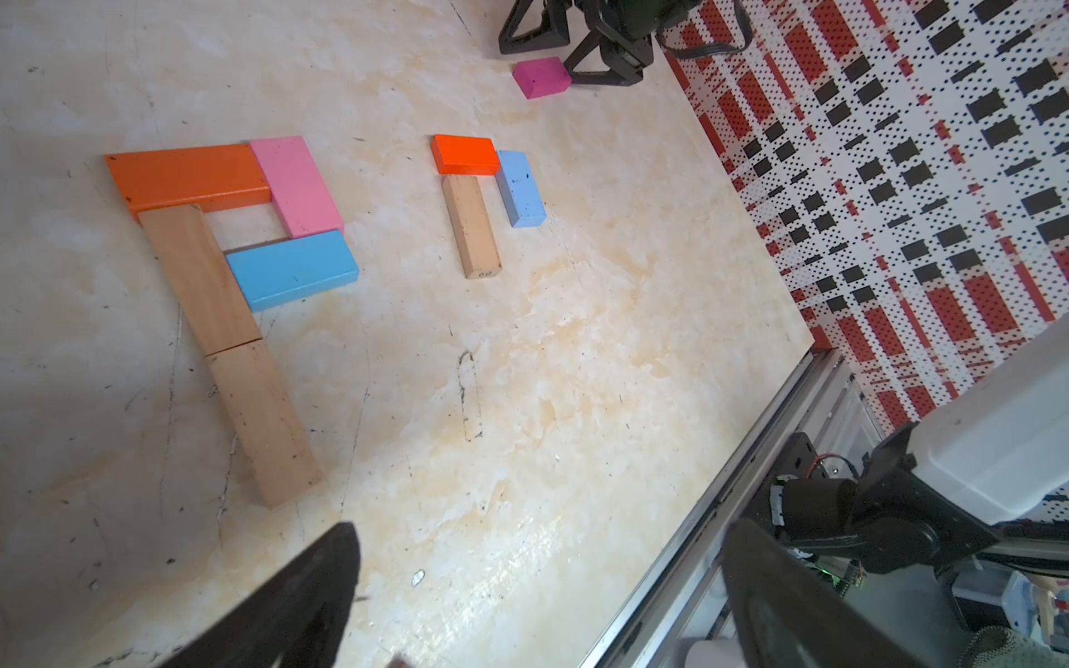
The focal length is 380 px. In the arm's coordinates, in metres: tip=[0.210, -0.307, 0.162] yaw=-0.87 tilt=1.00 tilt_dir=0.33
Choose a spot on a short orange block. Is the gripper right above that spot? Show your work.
Short orange block: pixel (465, 153)
Spot straight below the gripper: (411, 526)
Error right in the image ~ 0.002 m
Error up in the image ~ 0.250 m
Image right, in the arm's axes = (cos(yaw), sin(yaw)) = (cos(-0.87), sin(-0.87)) = (0.645, -0.764)
Image up, in the arm's axes = (-sin(yaw), cos(yaw)) = (0.764, 0.645)
Move = error right * image right + error up * image up = 0.002 * (0.645, -0.764) + 0.250 * (0.764, 0.645) = (0.192, 0.160) m
New position = tip + move = (0.210, -0.307) + (0.192, 0.160) = (0.402, -0.147) m
Distance to move = sqrt(0.192**2 + 0.160**2) = 0.250 m
Lined up (within 0.02 m)? 0.250 >= 0.02, so no
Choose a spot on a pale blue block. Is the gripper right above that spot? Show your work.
Pale blue block: pixel (520, 188)
Spot straight below the gripper: (411, 526)
Error right in the image ~ 0.051 m
Error up in the image ~ 0.238 m
Image right, in the arm's axes = (cos(yaw), sin(yaw)) = (cos(-0.87), sin(-0.87)) = (0.645, -0.764)
Image up, in the arm's axes = (-sin(yaw), cos(yaw)) = (0.764, 0.645)
Move = error right * image right + error up * image up = 0.051 * (0.645, -0.764) + 0.238 * (0.764, 0.645) = (0.215, 0.115) m
New position = tip + move = (0.210, -0.307) + (0.215, 0.115) = (0.425, -0.192) m
Distance to move = sqrt(0.215**2 + 0.115**2) = 0.244 m
Lined up (within 0.02 m)? 0.244 >= 0.02, so no
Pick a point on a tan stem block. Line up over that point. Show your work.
Tan stem block: pixel (474, 226)
Spot straight below the gripper: (411, 526)
Error right in the image ~ 0.015 m
Error up in the image ~ 0.189 m
Image right, in the arm's axes = (cos(yaw), sin(yaw)) = (cos(-0.87), sin(-0.87)) = (0.645, -0.764)
Image up, in the arm's axes = (-sin(yaw), cos(yaw)) = (0.764, 0.645)
Move = error right * image right + error up * image up = 0.015 * (0.645, -0.764) + 0.189 * (0.764, 0.645) = (0.154, 0.110) m
New position = tip + move = (0.210, -0.307) + (0.154, 0.110) = (0.364, -0.197) m
Distance to move = sqrt(0.154**2 + 0.110**2) = 0.189 m
Already lined up (within 0.02 m)? 0.189 >= 0.02, so no
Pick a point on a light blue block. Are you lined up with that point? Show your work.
Light blue block: pixel (292, 269)
Spot straight below the gripper: (411, 526)
Error right in the image ~ -0.086 m
Error up in the image ~ 0.123 m
Image right, in the arm's axes = (cos(yaw), sin(yaw)) = (cos(-0.87), sin(-0.87)) = (0.645, -0.764)
Image up, in the arm's axes = (-sin(yaw), cos(yaw)) = (0.764, 0.645)
Move = error right * image right + error up * image up = -0.086 * (0.645, -0.764) + 0.123 * (0.764, 0.645) = (0.039, 0.145) m
New position = tip + move = (0.210, -0.307) + (0.039, 0.145) = (0.249, -0.162) m
Distance to move = sqrt(0.039**2 + 0.145**2) = 0.150 m
Lined up (within 0.02 m)? 0.150 >= 0.02, so no
